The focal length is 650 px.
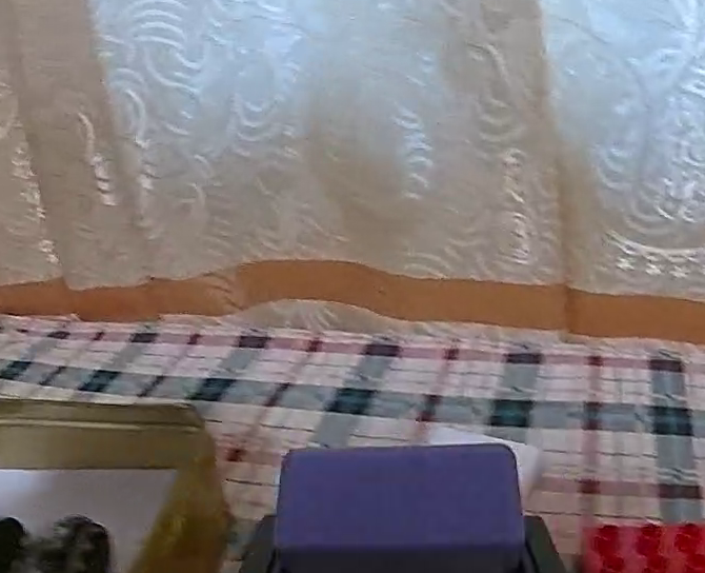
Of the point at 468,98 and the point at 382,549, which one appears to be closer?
the point at 382,549

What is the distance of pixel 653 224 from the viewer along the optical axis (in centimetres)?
33.9

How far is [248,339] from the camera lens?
41.9 cm

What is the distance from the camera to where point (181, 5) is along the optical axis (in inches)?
14.32

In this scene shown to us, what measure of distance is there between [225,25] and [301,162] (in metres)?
0.102

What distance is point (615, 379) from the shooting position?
335 millimetres

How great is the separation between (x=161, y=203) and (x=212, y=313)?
0.279 ft

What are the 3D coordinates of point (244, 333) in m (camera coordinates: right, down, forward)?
(-0.072, 0.030, 0.426)

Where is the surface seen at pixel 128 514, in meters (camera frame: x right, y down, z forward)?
(-0.097, 0.095, 0.253)

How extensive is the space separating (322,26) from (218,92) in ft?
0.255

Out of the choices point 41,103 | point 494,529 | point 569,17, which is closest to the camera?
point 494,529

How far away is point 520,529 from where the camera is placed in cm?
9.0

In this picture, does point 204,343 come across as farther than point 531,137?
Yes

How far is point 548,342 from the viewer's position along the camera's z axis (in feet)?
1.248

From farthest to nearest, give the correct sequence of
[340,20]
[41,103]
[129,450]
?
[41,103]
[340,20]
[129,450]

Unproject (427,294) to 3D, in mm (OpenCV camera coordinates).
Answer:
(47, 5, 401)

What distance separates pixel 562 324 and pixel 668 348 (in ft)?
0.224

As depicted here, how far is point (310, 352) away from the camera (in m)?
0.396

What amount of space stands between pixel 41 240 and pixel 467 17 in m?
0.361

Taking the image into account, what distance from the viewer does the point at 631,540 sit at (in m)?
0.205

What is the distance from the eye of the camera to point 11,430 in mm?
281

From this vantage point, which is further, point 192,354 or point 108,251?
point 108,251

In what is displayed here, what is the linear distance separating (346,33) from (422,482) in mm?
316
